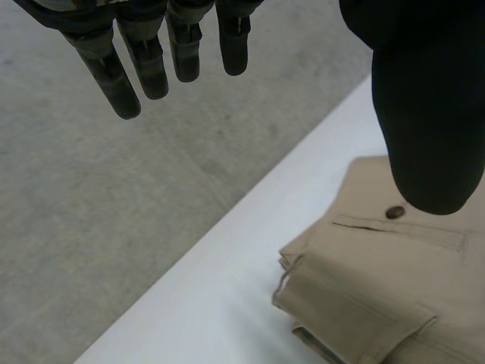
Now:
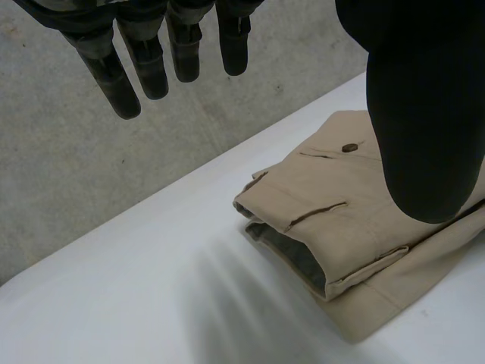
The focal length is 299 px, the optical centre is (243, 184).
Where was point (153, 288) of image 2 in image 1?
out of view
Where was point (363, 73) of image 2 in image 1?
[352, 92]
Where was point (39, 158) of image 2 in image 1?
[39, 264]
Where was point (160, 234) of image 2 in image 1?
[188, 333]
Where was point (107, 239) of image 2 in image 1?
[130, 340]
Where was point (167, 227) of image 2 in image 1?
[195, 322]
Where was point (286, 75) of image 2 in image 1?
[277, 114]
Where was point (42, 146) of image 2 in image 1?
[40, 251]
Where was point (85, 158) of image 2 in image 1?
[88, 252]
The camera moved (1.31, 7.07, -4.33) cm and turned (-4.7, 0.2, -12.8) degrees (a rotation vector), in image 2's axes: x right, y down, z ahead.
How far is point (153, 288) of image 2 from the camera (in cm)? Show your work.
Same point in image 1: out of view, so can't triangulate
Estimated depth ≈ 33.6 cm
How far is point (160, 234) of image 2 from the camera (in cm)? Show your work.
Same point in image 1: (188, 333)
Lens distortion: small
Corrected for the turn = (188, 333) rotated by (4.7, -0.2, 12.8) degrees = (161, 289)
Parallax in y = 289 − 234 = 55 px
Pixels from centre = 289 − 184 = 105 px
Depth = (focal length × move down − pixels from centre × move ahead) ÷ parallax = (299 × 7.07 − 105 × (-4.33)) ÷ 55 = (2113.93 − (-454.65)) ÷ 55 = 2568.58 ÷ 55 = 46.7 cm
